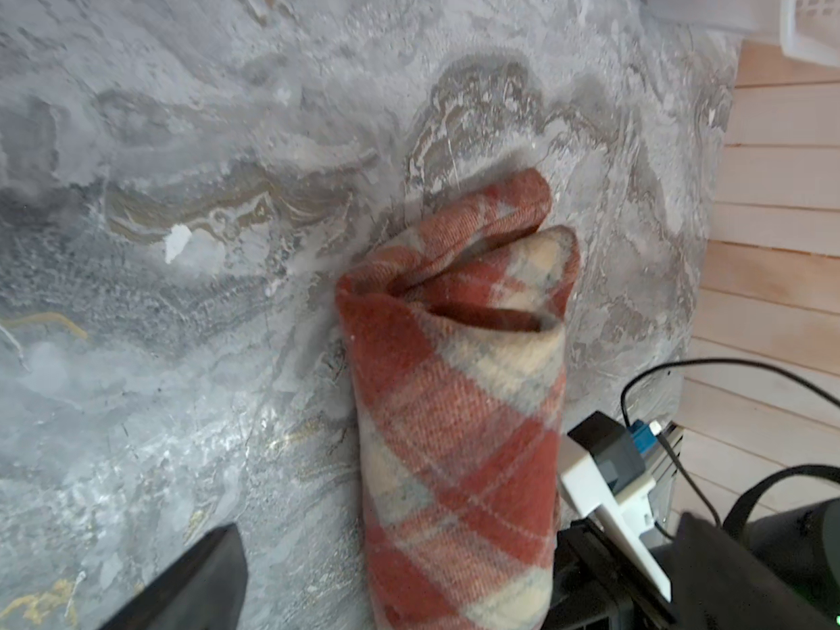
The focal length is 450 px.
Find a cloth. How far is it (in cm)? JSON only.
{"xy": [453, 304], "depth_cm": 22.3}
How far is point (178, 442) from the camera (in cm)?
16.8
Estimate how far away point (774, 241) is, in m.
0.582
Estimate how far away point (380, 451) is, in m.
0.200
